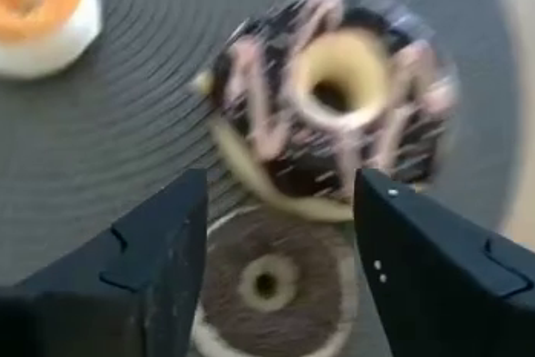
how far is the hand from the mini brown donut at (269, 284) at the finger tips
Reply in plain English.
The fingertips are 5.8 centimetres from the mini brown donut at (269, 284).

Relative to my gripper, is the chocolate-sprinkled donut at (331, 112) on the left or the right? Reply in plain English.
I'm going with right.

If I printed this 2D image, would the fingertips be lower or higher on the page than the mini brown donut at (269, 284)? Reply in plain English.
In the 2D image, the fingertips appear higher than the mini brown donut at (269, 284).

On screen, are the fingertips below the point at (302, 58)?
Yes.

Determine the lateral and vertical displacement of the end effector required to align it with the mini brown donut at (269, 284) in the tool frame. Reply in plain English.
In gripper coordinates, pointing the fingers straight at the mini brown donut at (269, 284) calls for a shift of 0.4 centimetres to the right and 5.0 centimetres down.

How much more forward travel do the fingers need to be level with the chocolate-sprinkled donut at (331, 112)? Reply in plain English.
5.0 centimetres or so.

